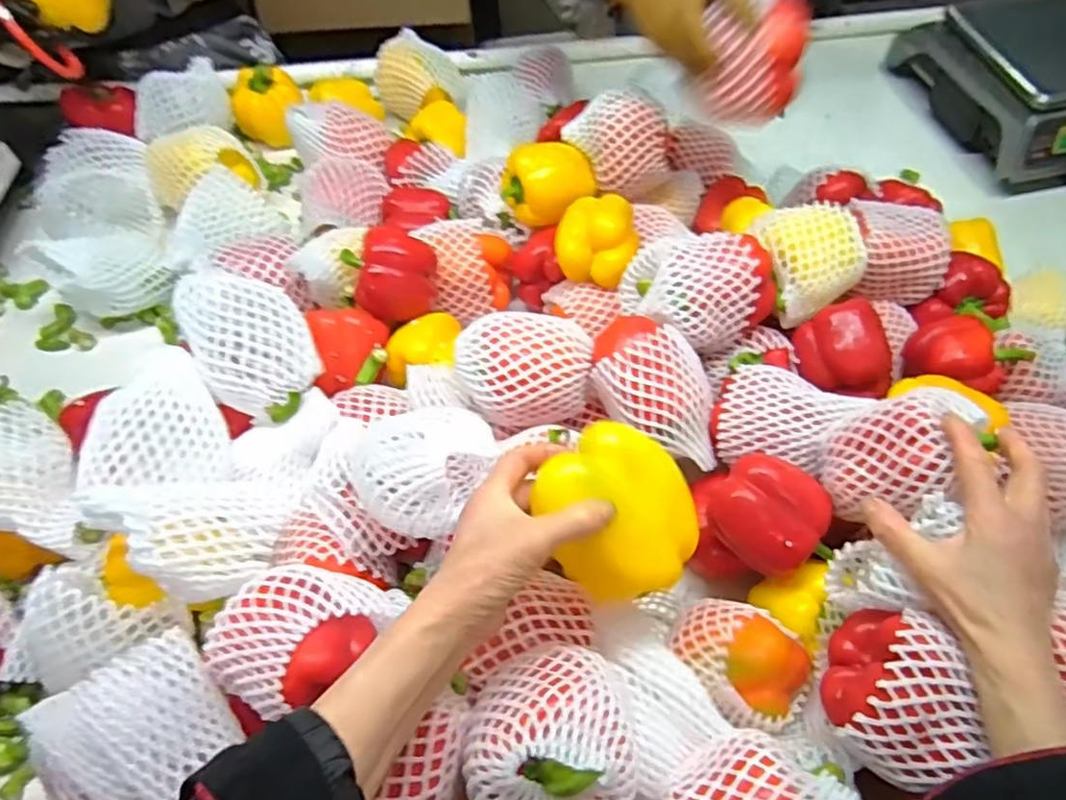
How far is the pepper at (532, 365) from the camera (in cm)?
52.6
